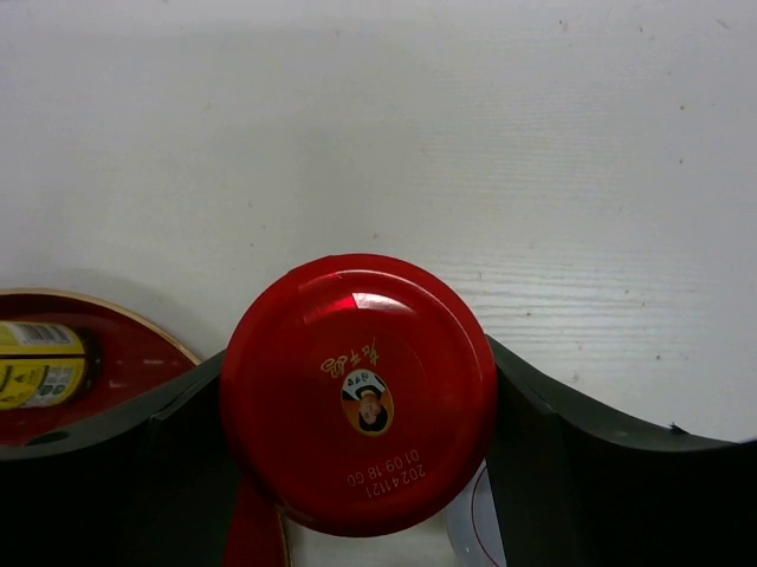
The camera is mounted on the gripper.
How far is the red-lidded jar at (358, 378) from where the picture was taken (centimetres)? 11 centimetres.
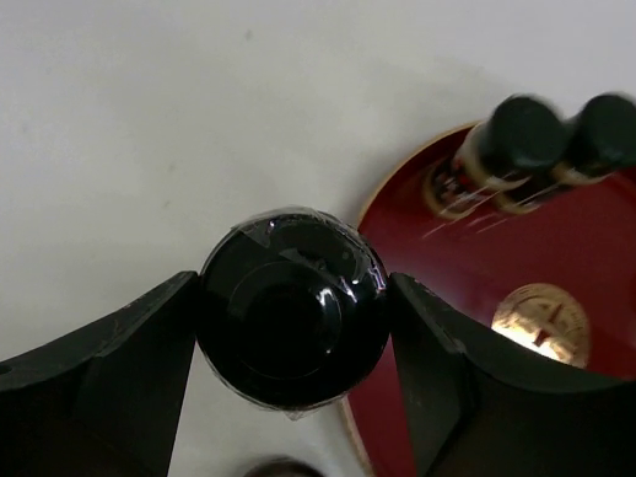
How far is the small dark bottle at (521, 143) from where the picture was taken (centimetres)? 23 centimetres.
